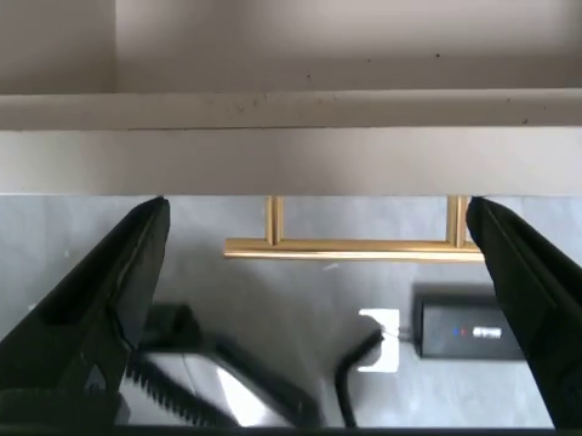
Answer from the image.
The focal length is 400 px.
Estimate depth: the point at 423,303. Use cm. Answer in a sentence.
That's 60.8 cm.

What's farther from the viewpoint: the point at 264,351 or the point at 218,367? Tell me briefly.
Probably the point at 264,351.

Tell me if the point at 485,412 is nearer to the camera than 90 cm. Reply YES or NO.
YES

